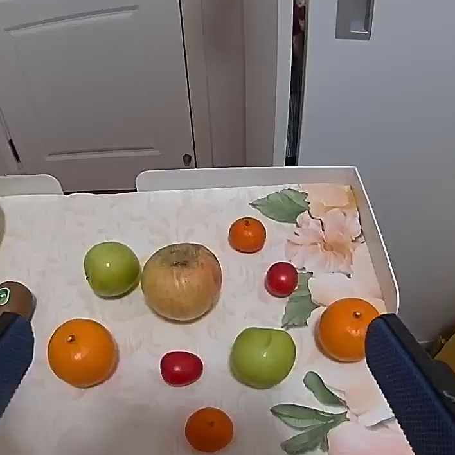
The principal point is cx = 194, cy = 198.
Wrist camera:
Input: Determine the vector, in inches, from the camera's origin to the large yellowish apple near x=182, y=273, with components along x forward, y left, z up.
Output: (12.9, 0.4, -2.2)
